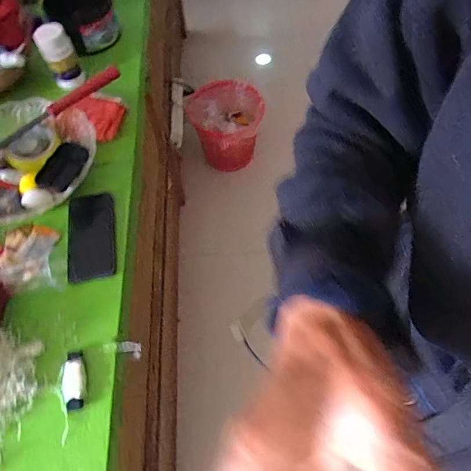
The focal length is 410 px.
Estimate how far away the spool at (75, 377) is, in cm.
57.2
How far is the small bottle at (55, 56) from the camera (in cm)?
86.0
